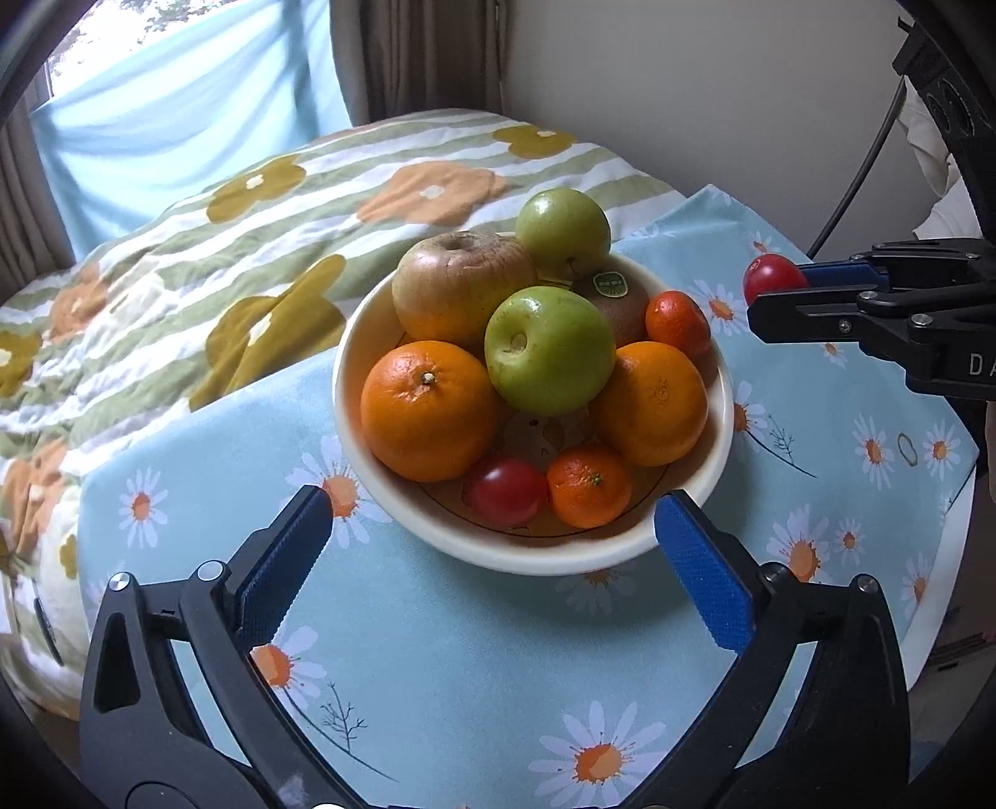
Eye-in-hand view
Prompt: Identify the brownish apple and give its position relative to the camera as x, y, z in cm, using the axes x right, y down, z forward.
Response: (-1.6, -4.3, 16.1)

